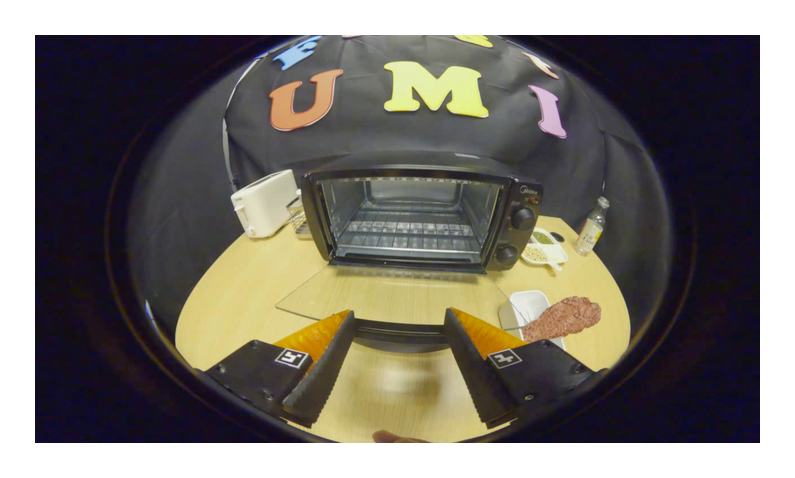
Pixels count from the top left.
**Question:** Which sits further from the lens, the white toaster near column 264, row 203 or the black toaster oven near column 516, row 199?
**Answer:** The white toaster, by depth.

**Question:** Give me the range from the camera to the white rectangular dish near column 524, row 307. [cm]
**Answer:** Estimated at 23.0 cm.

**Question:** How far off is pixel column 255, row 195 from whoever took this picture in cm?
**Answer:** I'd say 33.7 cm.

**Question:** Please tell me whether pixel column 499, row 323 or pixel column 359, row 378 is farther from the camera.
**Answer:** Pixel column 499, row 323, by depth.

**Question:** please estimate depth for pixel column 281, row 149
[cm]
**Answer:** Its depth is about 47.7 cm.

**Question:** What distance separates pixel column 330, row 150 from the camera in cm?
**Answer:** That's 49.9 cm.

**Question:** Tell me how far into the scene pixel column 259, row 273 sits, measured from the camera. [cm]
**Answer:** Around 31.4 cm.

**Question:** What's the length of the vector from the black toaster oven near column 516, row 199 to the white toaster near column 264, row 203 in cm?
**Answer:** Roughly 54.0 cm.

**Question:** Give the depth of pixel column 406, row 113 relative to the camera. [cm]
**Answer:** Maybe 42.4 cm.

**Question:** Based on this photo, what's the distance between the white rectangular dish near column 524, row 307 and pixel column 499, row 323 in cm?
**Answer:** It's about 5.1 cm.

